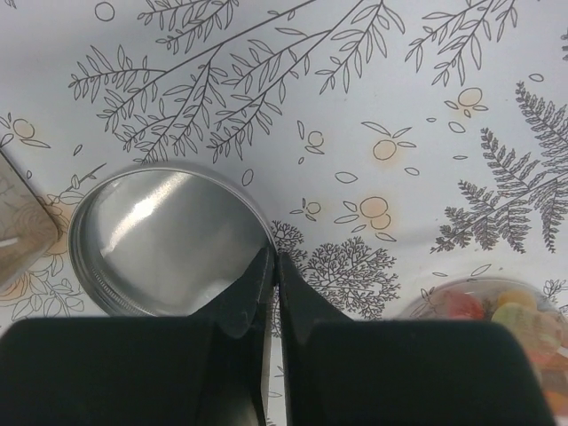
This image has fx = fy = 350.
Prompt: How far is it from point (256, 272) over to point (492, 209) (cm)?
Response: approx 10.1 centimetres

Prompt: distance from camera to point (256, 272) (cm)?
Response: It's roughly 11.7 centimetres from the lens.

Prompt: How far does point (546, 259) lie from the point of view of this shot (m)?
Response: That's 0.152 metres.

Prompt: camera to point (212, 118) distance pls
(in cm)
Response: Maybe 12.8 centimetres.

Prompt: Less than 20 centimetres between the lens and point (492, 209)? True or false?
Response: true

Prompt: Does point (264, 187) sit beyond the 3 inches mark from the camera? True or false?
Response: true

